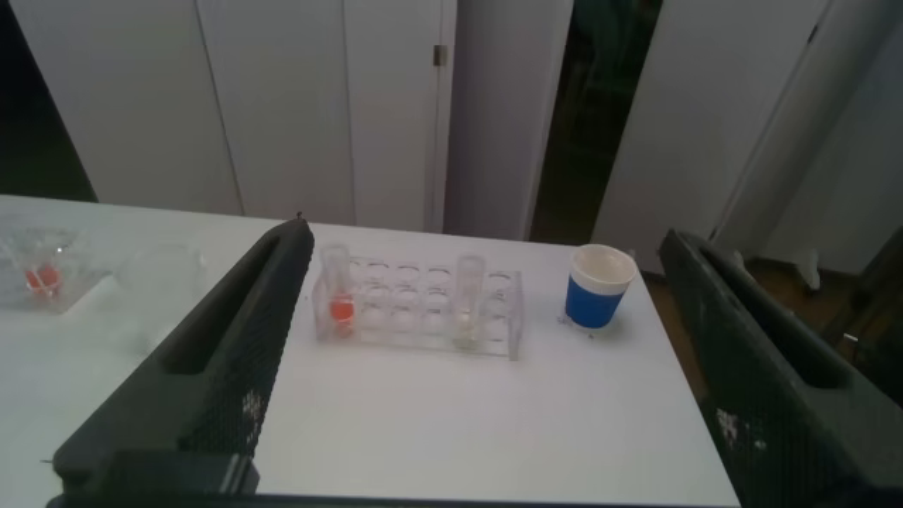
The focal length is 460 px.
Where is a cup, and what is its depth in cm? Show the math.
Position in the image: (603, 267)
Edges: (575, 322), (612, 248)
Size in the image = √((612 − 575)² + (322 − 248)²) = 83 px
True size ≈ 10.1 cm
Depth = focal length × true size ÷ size in the image = 460 × 10.1 ÷ 83 = 56.0 cm
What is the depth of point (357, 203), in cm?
149.6
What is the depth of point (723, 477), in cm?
42.9
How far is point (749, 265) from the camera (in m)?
1.863
